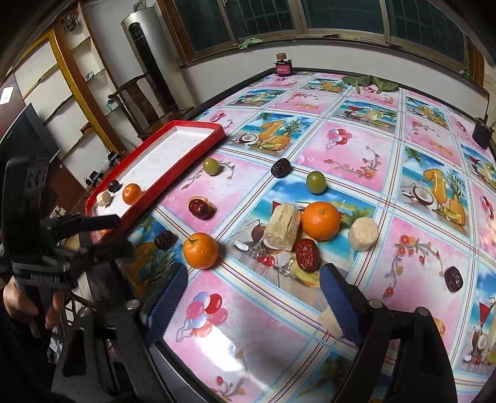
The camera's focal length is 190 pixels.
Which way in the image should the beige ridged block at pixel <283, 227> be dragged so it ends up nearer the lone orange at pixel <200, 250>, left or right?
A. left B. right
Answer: A.
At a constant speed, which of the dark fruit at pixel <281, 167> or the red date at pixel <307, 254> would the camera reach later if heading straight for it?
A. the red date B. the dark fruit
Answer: B.
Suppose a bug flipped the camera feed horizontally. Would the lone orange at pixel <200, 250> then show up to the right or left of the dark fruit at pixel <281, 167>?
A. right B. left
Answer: A.
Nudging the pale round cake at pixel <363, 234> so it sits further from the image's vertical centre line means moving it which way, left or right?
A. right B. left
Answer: A.
